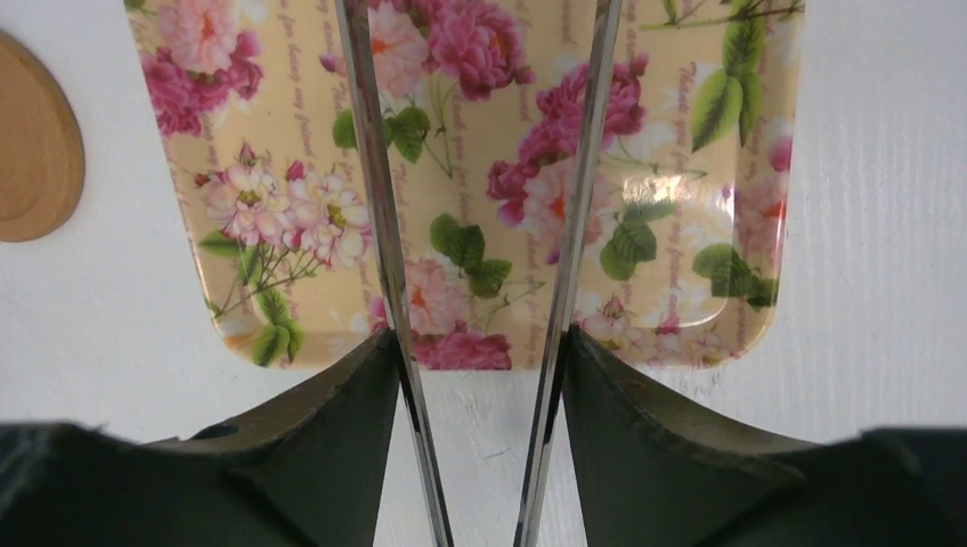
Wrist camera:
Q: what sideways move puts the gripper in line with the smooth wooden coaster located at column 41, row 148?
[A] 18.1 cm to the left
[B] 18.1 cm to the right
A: [A] 18.1 cm to the left
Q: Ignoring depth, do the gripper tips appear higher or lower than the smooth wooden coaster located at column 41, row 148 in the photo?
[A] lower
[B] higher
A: [A] lower
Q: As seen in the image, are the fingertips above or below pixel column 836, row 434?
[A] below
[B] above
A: [B] above
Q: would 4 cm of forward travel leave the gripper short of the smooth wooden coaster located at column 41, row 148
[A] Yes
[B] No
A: [A] Yes
